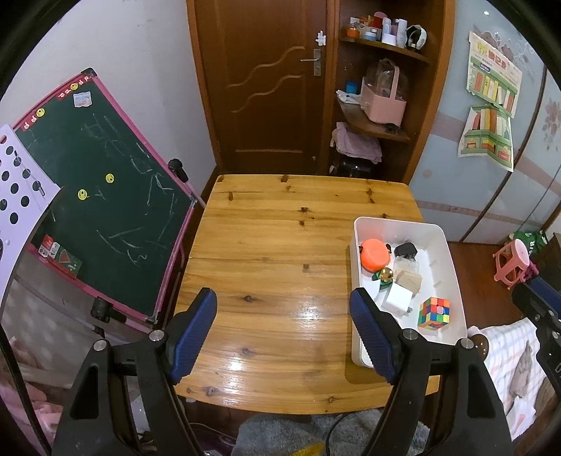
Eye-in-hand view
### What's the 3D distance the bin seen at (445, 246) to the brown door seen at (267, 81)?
1.344 m.

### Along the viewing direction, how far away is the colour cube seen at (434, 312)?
0.339 m.

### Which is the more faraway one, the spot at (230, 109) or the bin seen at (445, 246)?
The spot at (230, 109).

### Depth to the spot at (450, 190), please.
0.920 m.

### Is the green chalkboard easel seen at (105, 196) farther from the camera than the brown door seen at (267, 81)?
No.

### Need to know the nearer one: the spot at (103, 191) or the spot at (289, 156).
The spot at (103, 191).

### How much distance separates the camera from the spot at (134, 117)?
0.668 m.

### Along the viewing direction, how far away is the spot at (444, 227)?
1.152 m.

